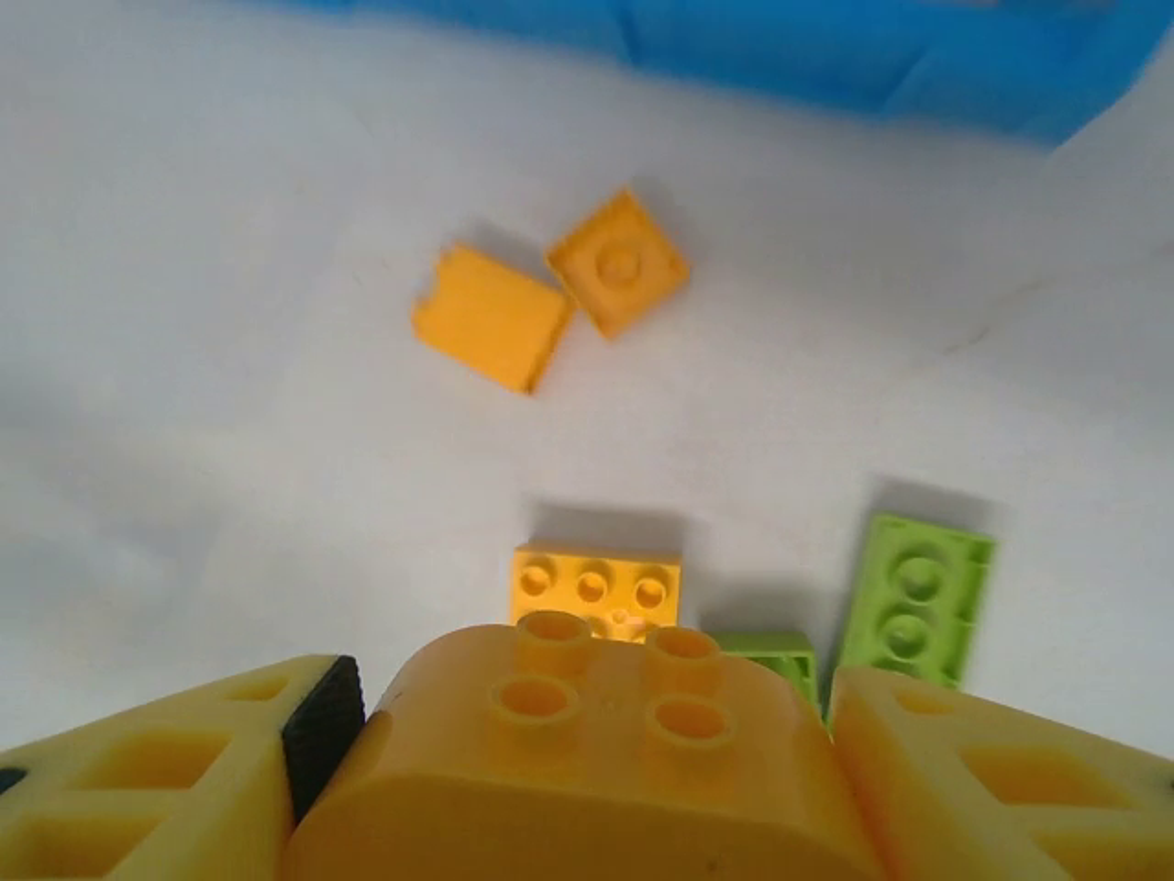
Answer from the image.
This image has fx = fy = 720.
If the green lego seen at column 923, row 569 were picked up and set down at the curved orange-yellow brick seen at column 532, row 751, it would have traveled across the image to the left.
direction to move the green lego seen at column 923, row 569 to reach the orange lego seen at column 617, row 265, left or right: left
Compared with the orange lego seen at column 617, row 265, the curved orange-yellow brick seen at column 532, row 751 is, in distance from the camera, closer.
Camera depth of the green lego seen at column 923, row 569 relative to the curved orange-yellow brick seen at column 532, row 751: farther.
